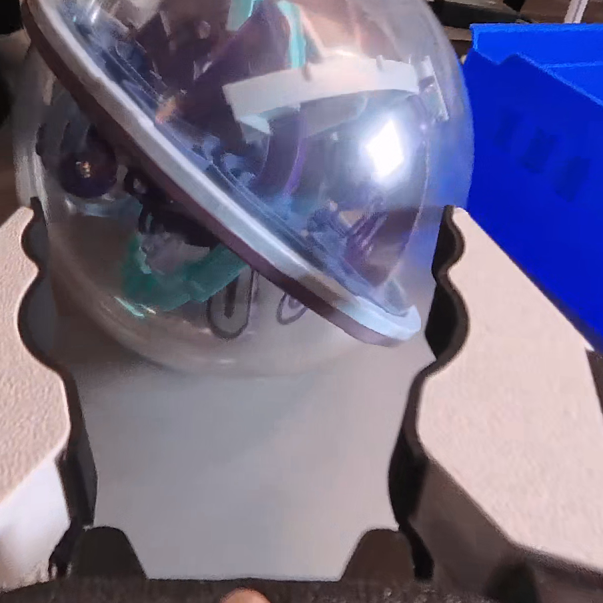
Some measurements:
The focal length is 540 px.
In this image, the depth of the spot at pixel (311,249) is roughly 5 inches.
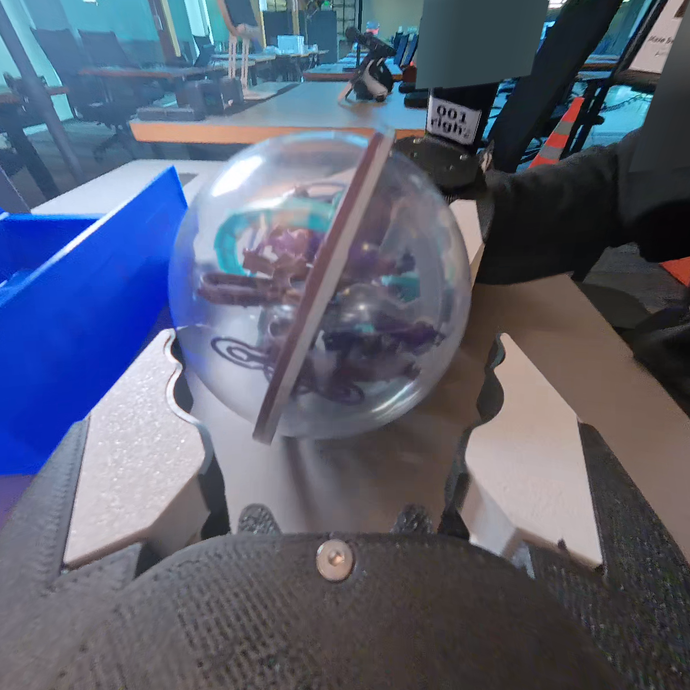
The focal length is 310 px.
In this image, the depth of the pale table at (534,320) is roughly 12 inches.
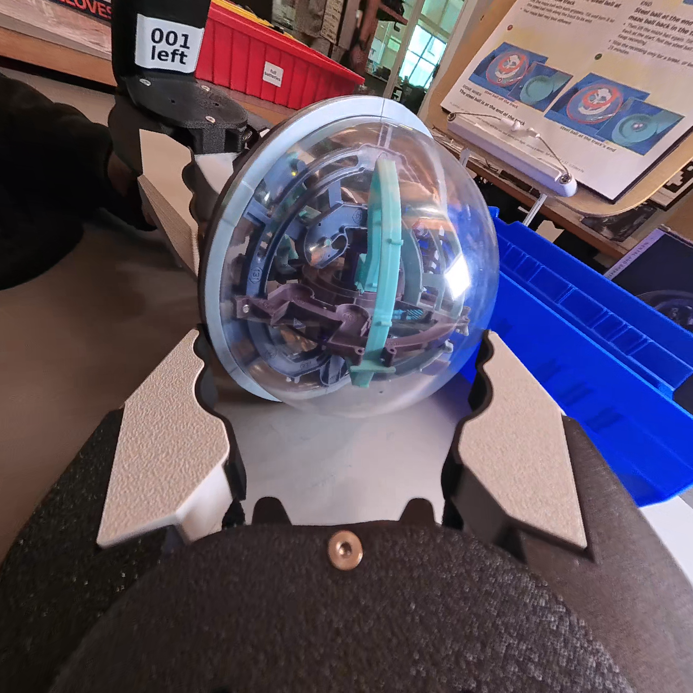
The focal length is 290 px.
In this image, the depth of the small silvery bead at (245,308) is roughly 5 inches.
